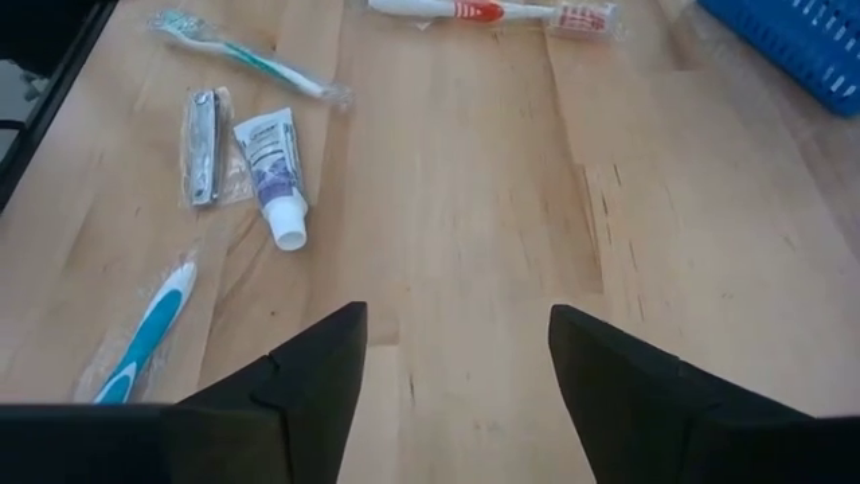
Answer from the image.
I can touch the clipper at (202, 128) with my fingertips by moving 14.3 cm left, 3.0 cm up and 16.8 cm forward.
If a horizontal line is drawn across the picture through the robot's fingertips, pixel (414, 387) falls below it.
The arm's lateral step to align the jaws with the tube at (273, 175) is 8.8 cm left.
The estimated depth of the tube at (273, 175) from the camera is 22.1 cm.
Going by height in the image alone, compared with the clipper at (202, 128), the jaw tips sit lower.
